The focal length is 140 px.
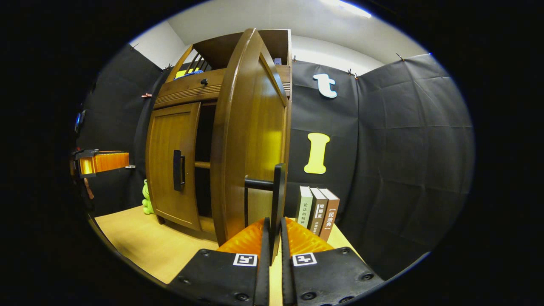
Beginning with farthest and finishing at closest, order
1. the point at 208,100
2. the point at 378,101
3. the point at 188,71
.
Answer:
the point at 378,101 → the point at 188,71 → the point at 208,100

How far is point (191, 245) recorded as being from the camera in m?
0.342

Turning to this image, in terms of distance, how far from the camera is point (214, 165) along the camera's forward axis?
10.4 centimetres

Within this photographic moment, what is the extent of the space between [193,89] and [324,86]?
94.5 cm

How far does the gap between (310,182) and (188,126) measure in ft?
2.846

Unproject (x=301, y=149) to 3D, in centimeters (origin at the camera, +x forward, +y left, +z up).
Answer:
(93.3, -19.7, 5.1)

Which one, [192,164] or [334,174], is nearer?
[192,164]

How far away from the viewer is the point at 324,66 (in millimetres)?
936

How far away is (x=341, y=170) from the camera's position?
0.945 m

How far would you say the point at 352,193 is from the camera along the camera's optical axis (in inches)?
36.39

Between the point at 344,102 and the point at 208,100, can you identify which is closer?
the point at 208,100

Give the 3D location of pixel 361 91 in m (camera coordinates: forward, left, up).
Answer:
(0.886, -0.773, 0.650)

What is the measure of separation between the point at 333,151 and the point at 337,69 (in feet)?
3.054

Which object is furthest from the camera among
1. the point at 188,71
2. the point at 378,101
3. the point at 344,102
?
the point at 344,102

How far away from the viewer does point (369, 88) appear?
0.786 metres

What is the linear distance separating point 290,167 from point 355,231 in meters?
0.805

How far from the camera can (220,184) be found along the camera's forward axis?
103 millimetres

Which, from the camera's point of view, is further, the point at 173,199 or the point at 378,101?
the point at 378,101

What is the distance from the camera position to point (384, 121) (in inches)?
26.31

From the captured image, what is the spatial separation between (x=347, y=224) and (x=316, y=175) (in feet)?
1.895

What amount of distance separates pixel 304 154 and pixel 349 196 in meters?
0.564

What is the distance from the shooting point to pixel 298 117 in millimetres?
915

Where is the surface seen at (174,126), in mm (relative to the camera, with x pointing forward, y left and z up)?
(366, 338, 116)
